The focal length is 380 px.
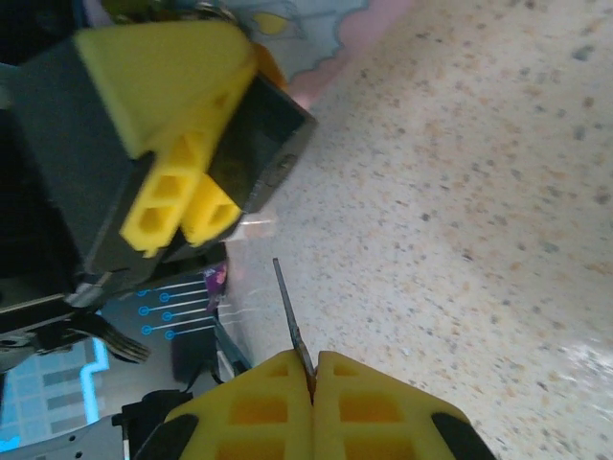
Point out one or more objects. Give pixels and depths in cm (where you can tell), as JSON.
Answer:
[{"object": "key", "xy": [289, 311]}, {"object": "counter", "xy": [479, 192], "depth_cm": 12.0}, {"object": "padlock", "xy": [272, 134], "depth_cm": 9.5}]

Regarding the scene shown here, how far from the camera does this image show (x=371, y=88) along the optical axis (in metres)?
0.168

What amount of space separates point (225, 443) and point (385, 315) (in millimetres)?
130

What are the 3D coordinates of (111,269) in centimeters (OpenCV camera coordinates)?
(-5.5, 1.0, 10.4)

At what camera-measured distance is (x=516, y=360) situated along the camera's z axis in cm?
11.5

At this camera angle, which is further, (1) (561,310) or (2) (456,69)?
(2) (456,69)

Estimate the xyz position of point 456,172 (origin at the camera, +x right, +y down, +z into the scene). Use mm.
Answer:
(51, -21, 128)

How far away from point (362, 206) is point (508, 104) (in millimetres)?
88

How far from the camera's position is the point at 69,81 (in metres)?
0.089

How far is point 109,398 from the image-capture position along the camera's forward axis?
2.174 feet

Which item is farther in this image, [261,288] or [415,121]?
[261,288]

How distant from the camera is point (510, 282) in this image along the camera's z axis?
113mm

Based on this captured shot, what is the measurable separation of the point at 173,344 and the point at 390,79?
689 mm

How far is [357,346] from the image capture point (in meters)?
0.208

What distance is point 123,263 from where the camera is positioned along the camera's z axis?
10.6cm

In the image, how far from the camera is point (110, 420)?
0.371 meters

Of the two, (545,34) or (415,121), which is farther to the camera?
(415,121)

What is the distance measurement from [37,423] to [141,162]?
0.735m
